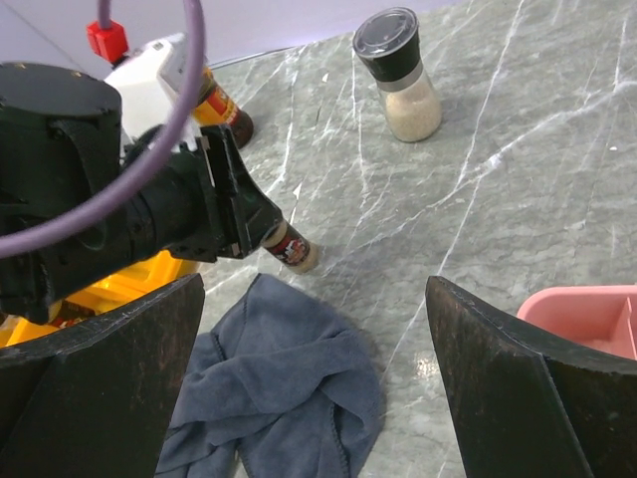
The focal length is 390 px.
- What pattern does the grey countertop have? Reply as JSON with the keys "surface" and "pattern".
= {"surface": "countertop", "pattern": "marble-like with white veins"}
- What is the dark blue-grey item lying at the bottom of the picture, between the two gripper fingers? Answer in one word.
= Cloth
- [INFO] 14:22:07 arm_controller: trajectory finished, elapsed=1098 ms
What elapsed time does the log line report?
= 1098 ms
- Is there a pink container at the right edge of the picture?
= Yes, there is.
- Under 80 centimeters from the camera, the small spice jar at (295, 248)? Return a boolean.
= true
